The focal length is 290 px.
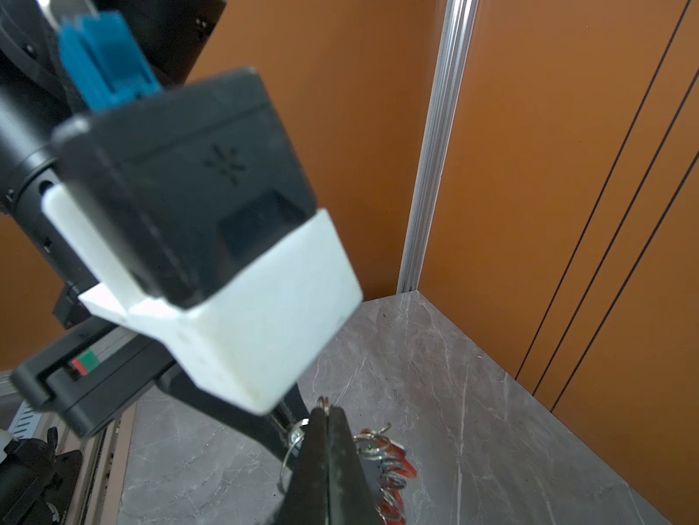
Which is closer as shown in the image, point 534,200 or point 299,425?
point 299,425

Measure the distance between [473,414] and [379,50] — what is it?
669 mm

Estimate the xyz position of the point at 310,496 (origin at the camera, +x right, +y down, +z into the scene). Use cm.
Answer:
(-0.8, 4.6, 6.3)

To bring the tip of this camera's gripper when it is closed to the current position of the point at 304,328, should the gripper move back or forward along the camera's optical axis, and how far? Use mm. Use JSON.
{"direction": "back", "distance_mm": 46}

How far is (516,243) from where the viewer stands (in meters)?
0.60

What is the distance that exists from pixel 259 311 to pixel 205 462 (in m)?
0.52

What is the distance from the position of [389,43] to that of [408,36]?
46mm

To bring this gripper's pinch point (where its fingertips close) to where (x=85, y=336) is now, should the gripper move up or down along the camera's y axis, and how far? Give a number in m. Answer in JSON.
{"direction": "up", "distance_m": 0.025}

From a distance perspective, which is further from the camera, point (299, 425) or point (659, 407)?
point (659, 407)

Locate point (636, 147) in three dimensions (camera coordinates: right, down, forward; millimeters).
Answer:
(384, -145, 425)

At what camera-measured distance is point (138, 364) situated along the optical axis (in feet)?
0.30

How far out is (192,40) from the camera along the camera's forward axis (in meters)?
0.10

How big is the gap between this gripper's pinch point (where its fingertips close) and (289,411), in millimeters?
33

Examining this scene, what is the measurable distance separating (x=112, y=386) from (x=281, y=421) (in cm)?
6.3

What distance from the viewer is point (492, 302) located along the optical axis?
664 mm

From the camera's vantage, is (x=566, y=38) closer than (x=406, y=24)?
Yes

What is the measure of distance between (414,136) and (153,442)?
29.62 inches

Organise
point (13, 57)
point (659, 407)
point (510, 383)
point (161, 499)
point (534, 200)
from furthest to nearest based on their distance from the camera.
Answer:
point (510, 383), point (534, 200), point (659, 407), point (161, 499), point (13, 57)

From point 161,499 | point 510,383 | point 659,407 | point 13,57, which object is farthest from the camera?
point 510,383

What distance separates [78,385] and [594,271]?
615 millimetres

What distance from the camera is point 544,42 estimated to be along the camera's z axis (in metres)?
0.50

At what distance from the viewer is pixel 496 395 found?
0.60 meters

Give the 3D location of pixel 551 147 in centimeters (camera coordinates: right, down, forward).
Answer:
(33.4, -18.0, 51.4)

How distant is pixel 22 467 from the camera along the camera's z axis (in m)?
0.29

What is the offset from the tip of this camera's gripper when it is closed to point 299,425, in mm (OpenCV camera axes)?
(-13, 15, 27)

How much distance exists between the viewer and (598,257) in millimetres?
483

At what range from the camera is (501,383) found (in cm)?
62.9
